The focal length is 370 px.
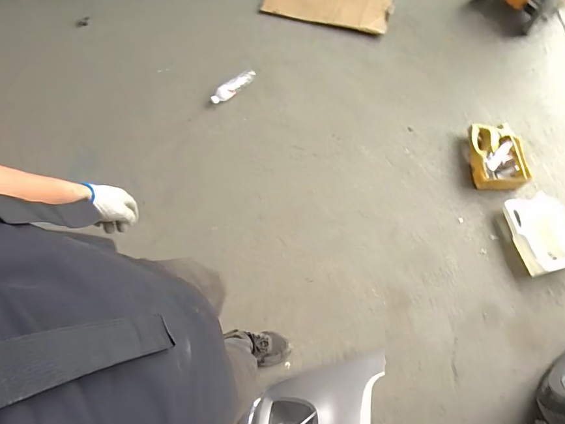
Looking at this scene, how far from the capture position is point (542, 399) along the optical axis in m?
1.07

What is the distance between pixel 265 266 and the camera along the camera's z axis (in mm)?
1464

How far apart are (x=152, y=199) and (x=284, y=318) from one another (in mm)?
738

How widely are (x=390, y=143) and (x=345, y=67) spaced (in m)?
0.47

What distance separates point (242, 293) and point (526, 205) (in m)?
1.21

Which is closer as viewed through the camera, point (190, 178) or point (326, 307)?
point (326, 307)

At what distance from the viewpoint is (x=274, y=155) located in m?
1.63

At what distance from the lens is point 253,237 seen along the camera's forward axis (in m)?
1.49

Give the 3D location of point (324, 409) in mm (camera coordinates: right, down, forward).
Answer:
(119, 550, 1015)

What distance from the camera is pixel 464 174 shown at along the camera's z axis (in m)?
1.57

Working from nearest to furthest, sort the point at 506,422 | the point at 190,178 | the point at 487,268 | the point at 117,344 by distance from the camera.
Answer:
1. the point at 117,344
2. the point at 506,422
3. the point at 487,268
4. the point at 190,178

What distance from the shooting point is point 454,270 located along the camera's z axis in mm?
1391

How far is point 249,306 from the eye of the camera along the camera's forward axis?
1.41 meters

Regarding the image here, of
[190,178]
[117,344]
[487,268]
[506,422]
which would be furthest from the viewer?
[190,178]

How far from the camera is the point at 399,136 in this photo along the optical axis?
1.62m

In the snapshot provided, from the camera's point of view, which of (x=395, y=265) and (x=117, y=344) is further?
(x=395, y=265)

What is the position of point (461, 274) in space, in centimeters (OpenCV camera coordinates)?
(69.5, 24.2, 138.8)

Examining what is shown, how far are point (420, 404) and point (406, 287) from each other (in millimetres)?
404

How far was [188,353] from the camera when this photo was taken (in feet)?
1.34

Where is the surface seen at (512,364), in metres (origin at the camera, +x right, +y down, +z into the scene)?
(0.810, 0.537, 1.247)

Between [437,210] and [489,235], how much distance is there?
0.781 feet

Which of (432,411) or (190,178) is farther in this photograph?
(190,178)

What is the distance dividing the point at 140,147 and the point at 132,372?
1641mm
